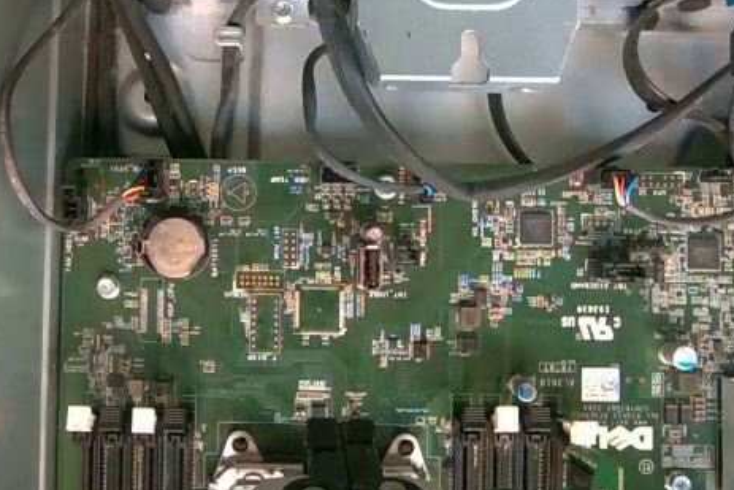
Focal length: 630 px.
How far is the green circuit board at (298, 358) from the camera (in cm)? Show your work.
Actual span ≈ 22.8 cm
Opposite edges: (61, 350), (728, 375)
Span in the image = √((728 − 61)² + (375 − 350)²) = 667 px
Distance from the camera = focal length × actual span ÷ span in the image = 630 × 22.8 ÷ 667 = 21.5 cm
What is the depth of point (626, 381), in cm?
21.3
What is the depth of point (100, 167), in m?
0.22
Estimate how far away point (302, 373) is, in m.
0.21
